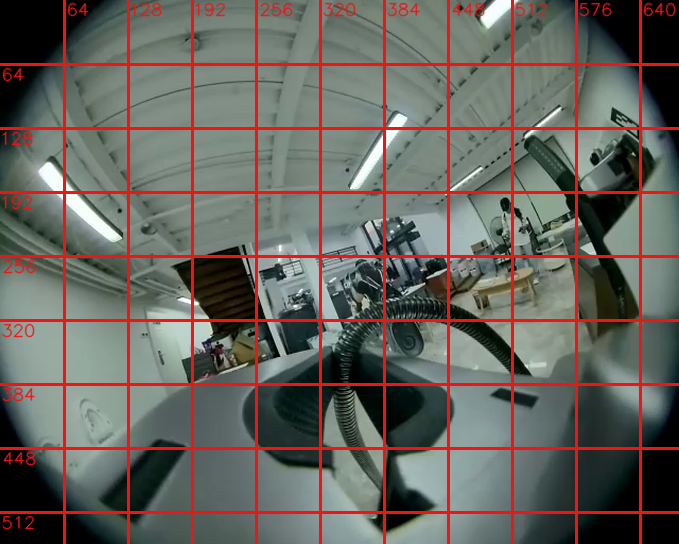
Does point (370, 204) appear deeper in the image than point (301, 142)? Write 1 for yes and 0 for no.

1

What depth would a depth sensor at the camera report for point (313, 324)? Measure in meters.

2.59

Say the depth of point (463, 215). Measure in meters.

4.47

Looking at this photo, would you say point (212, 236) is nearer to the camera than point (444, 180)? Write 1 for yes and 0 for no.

1

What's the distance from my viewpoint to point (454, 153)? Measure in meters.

2.36

